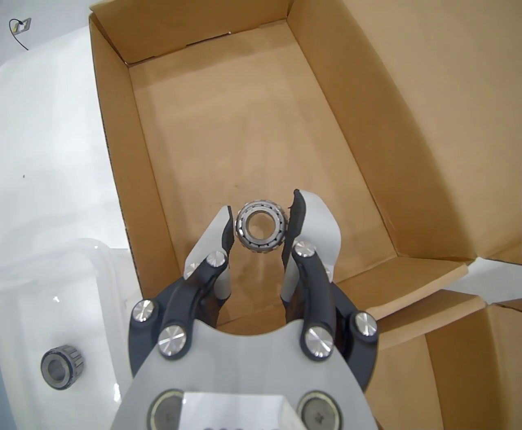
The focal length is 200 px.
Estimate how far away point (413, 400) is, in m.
0.153
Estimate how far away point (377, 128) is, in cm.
15.7
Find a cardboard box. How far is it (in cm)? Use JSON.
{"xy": [225, 102], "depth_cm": 20.3}
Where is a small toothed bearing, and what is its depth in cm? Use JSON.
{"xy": [249, 241], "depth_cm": 11.9}
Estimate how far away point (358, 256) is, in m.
0.175
